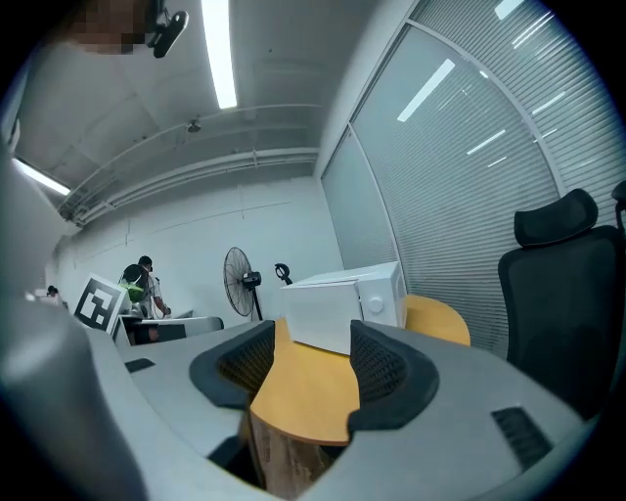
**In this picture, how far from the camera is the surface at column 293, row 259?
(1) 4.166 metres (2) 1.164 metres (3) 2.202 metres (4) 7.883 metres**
3

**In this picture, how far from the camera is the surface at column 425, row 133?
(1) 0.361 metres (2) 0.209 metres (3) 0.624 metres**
3

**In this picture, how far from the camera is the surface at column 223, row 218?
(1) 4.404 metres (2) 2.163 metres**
2

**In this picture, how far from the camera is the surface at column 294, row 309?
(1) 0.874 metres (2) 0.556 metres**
2

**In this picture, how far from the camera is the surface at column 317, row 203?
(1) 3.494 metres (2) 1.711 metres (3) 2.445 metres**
3

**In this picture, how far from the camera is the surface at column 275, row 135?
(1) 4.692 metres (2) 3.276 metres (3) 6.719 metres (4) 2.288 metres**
4

